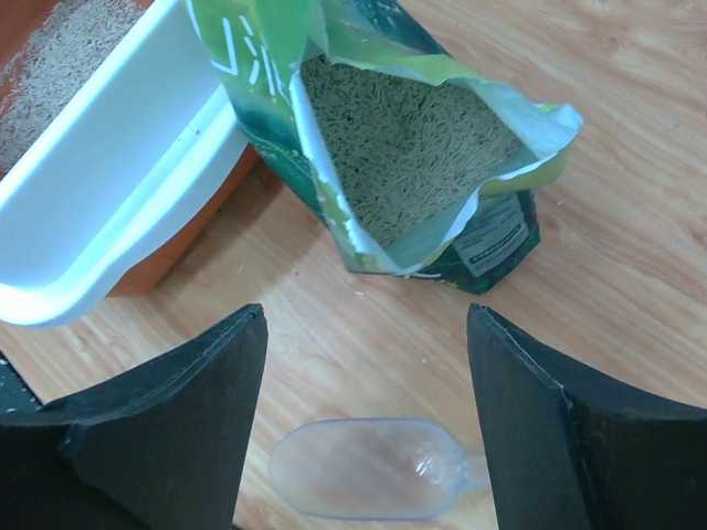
[request] How far off is the spot at pixel 35,130 from the spot at pixel 506,327? Use cm.
[reply] 51.0
[request] How far away does the spot at pixel 252,347 sit from the point where this was shot? Use cm.
[reply] 13.7
[request] What depth does the camera see the spot at pixel 25,339 at? Use cm.
[reply] 41.9
